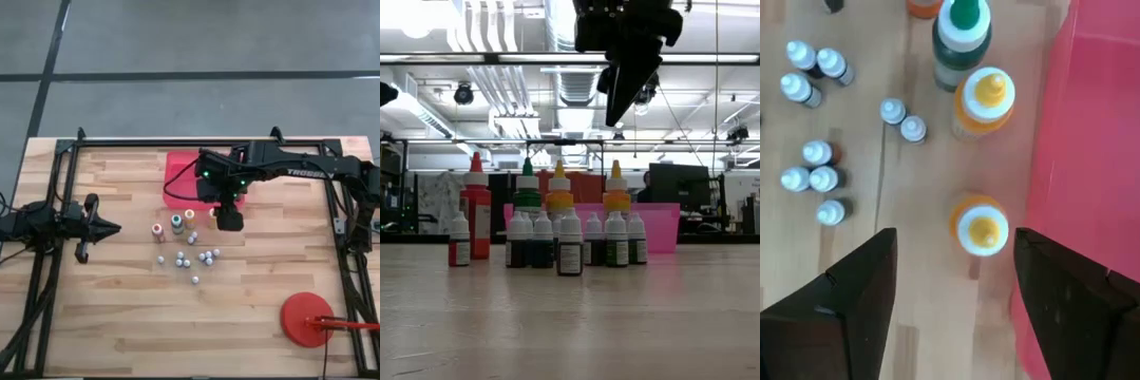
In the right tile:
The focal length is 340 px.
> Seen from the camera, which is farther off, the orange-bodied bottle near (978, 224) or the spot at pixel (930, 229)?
the spot at pixel (930, 229)
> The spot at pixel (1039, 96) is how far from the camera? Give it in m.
0.28m
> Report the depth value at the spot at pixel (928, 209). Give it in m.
0.28m
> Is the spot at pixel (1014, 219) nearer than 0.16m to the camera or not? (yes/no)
no
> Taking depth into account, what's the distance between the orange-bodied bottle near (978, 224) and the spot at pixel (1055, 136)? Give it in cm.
14cm
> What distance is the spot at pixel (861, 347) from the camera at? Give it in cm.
7cm
